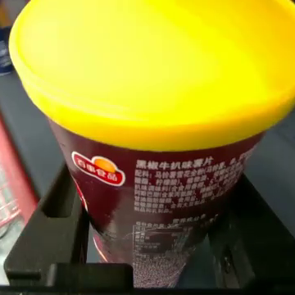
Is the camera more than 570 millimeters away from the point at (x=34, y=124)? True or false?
false

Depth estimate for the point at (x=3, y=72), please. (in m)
Somewhere near 0.388 meters.

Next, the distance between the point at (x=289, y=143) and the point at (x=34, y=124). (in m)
Looks like 0.316 meters.

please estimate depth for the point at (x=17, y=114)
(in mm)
I'd estimate 338 millimeters.

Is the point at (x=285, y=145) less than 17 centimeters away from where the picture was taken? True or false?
false

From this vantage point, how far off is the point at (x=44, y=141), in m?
About 0.314 meters from the camera.

